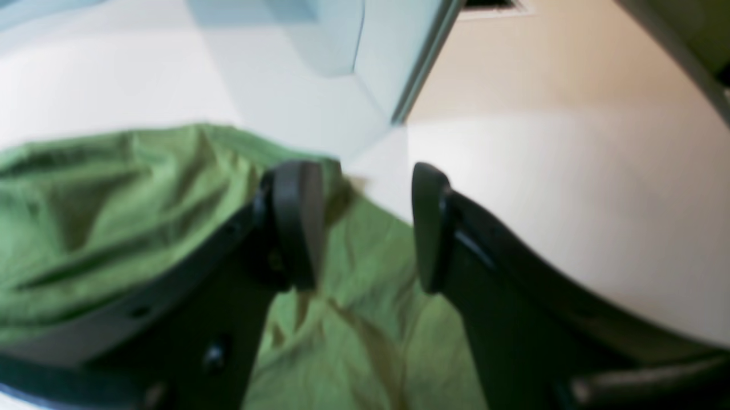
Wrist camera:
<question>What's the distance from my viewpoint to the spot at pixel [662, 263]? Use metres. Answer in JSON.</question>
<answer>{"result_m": 0.390}</answer>
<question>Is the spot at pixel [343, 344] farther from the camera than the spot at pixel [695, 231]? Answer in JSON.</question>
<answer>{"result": false}</answer>
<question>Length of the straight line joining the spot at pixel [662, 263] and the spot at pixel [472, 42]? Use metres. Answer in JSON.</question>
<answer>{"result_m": 0.422}</answer>
